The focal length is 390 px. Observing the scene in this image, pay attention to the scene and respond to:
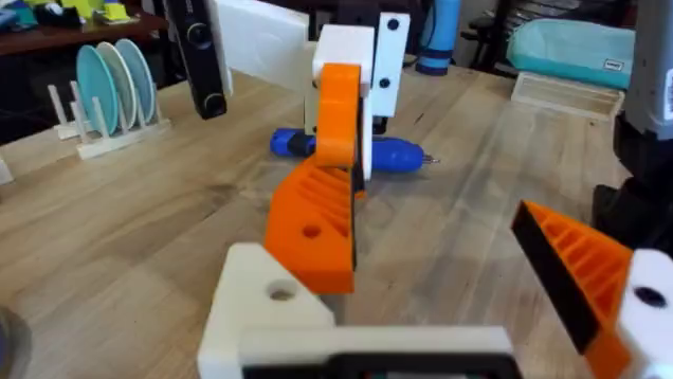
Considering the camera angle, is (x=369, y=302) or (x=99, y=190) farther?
(x=99, y=190)

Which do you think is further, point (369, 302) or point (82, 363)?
point (369, 302)

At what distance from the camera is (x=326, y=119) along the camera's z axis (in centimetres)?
18.2

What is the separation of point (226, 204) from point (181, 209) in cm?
4.9

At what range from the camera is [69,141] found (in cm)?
52.7

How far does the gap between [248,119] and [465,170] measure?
13.52 inches

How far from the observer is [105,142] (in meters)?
0.51

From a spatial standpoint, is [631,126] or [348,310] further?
[631,126]

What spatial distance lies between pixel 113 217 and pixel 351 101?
344 mm

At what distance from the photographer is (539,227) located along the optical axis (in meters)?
0.15

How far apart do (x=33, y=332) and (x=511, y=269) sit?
16.92 inches

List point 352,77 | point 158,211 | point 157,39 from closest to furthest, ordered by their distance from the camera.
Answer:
point 352,77 < point 158,211 < point 157,39

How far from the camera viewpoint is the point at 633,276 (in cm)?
11.1

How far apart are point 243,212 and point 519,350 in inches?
11.87

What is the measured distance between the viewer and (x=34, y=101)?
1.29 m

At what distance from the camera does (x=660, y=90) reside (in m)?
0.33

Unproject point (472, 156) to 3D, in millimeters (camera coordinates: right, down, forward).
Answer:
(204, -50, 581)

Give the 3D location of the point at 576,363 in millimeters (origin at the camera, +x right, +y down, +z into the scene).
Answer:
(197, 143, 316)

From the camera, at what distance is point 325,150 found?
0.587ft

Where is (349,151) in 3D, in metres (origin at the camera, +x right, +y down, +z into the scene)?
(0.006, -0.017, 0.179)

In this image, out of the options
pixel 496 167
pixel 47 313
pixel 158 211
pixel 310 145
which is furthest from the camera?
pixel 496 167

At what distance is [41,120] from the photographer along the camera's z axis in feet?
4.25

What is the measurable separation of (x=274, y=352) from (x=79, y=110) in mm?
539
